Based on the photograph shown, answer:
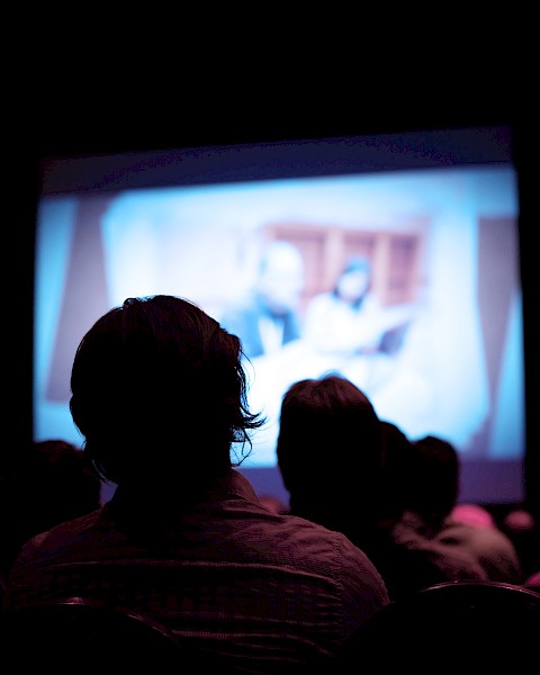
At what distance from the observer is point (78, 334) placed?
4.52 metres

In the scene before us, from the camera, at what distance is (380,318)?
165 inches

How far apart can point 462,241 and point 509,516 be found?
1663mm

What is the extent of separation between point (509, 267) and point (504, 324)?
350 mm

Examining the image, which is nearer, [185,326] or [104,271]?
[185,326]

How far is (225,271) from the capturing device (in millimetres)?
4328

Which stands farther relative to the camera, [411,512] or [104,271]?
[104,271]

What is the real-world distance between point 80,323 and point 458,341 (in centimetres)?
240

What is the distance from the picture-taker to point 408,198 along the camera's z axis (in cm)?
427

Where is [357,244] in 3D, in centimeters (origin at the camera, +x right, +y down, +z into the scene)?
(54, -57, 426)

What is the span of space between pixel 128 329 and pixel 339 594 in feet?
1.61

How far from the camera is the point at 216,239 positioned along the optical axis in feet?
14.4

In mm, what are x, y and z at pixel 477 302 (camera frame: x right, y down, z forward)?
(1252, -214, 4164)

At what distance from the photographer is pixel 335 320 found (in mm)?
4191

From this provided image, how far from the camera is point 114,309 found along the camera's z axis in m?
1.11

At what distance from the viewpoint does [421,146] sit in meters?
4.31

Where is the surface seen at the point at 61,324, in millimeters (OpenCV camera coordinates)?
(-1375, -85, 4547)

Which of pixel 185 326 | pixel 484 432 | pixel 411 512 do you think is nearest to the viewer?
pixel 185 326

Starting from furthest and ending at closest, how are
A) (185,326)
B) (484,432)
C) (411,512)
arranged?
(484,432) > (411,512) > (185,326)

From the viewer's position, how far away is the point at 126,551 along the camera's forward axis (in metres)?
0.97

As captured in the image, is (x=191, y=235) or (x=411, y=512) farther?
(x=191, y=235)

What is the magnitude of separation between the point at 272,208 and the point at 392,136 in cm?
88

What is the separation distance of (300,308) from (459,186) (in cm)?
124
